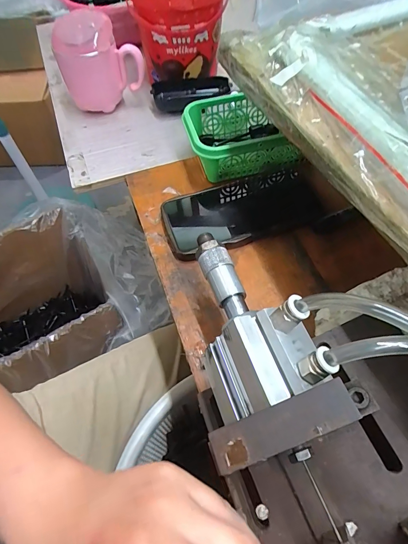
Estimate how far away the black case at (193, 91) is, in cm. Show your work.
Edges: (153, 98), (230, 90)
Real size: about 11.1 cm
Size in pixels = sqrt((230 - 153)^2 + (98 - 90)^2) = 77 px
Focal length: about 320 px
Depth = focal length * real size / size in pixels = 320 * 11.1 / 77 = 46.1 cm
